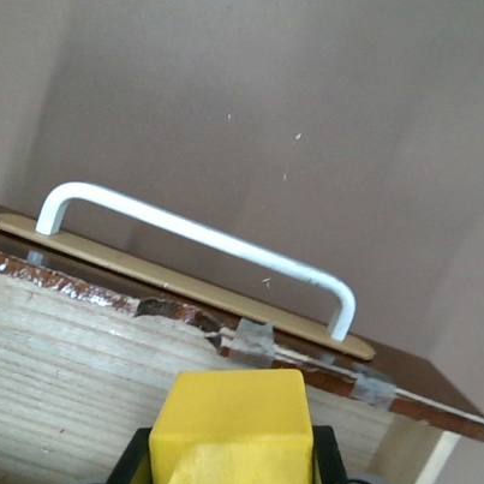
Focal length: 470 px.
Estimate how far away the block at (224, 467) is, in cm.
13.6
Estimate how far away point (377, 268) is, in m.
0.398
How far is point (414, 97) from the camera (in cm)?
35.9
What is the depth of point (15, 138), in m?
0.351
